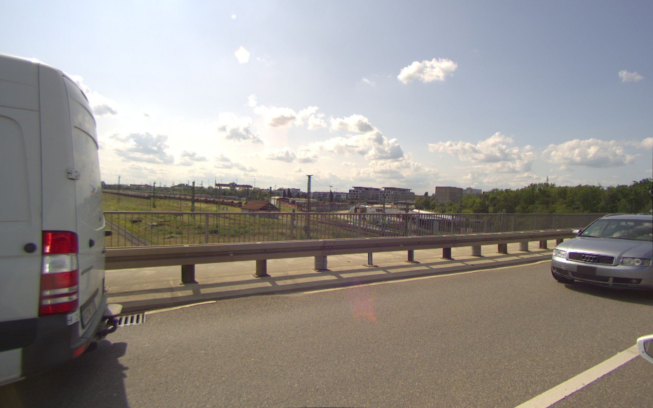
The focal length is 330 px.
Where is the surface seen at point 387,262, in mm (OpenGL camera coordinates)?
(1401, -1292, -8044)

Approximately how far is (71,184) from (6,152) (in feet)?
1.32

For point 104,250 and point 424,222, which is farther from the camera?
point 424,222

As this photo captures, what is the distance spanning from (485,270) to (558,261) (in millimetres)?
1735

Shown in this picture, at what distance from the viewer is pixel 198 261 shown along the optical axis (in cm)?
572

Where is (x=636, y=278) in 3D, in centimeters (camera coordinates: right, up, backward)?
(538, -121, -585)

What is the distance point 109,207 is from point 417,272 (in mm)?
6342

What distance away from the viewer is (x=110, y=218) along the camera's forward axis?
99.1 inches

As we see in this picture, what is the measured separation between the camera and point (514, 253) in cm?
1034

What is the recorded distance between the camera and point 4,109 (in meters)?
2.27

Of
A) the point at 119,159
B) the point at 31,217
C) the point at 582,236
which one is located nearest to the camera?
the point at 31,217

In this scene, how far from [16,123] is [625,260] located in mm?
8424

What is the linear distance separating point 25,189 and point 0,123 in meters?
0.45

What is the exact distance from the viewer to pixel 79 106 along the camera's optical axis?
249 centimetres

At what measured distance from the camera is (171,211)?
8.11 meters

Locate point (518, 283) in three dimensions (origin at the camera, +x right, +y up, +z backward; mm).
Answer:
(3834, -1491, -6781)

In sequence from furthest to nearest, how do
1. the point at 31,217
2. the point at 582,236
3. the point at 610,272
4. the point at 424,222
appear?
the point at 424,222 → the point at 582,236 → the point at 610,272 → the point at 31,217

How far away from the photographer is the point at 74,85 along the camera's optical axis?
2512mm

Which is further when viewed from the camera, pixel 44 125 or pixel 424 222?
pixel 424 222

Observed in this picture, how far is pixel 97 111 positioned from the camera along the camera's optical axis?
8.41 ft

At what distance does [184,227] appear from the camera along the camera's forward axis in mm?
8307

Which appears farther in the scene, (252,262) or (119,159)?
(252,262)

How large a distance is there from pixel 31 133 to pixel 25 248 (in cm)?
76
